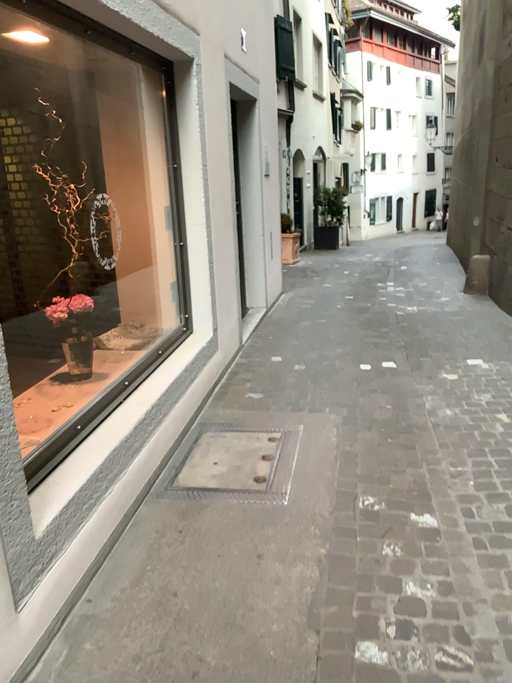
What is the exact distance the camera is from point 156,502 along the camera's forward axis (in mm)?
2777

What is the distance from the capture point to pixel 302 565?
2.30m

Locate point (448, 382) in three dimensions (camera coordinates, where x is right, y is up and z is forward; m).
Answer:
(1.33, -0.28, 4.23)

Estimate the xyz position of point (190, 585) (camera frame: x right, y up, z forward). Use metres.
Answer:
(-0.23, -0.88, 2.21)

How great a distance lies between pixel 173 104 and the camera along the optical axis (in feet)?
12.4

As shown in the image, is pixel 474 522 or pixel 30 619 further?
pixel 474 522

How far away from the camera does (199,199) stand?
3.91m

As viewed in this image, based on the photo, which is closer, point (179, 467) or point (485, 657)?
point (485, 657)

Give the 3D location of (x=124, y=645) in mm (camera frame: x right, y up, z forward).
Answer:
(-414, -960, 1941)

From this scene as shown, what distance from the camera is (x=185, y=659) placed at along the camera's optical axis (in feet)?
6.15

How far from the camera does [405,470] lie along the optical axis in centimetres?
300

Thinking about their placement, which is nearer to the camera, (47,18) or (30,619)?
(30,619)

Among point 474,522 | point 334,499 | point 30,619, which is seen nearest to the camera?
point 30,619

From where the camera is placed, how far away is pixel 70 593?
83.7 inches

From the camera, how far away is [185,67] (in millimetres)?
3648

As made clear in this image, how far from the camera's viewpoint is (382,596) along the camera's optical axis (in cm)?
213

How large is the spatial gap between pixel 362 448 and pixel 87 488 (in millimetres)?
1545

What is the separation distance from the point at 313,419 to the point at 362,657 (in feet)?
6.10

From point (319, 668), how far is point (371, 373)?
282 centimetres

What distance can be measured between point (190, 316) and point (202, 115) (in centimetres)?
126

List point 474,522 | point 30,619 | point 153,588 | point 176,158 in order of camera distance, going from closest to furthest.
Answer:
point 30,619
point 153,588
point 474,522
point 176,158

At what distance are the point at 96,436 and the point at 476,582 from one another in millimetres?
1564

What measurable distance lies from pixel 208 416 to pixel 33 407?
113 centimetres
